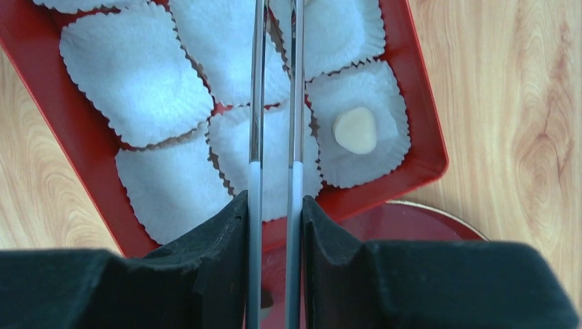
> Moving the red tray near (31, 24) away from the photo's centre by pushing: which side is the pusher on, right or left?
right
> For a narrow frame that holds only half the photo, left or right, which half should go in so the part of the red tray near (31, 24) is excluded?
right
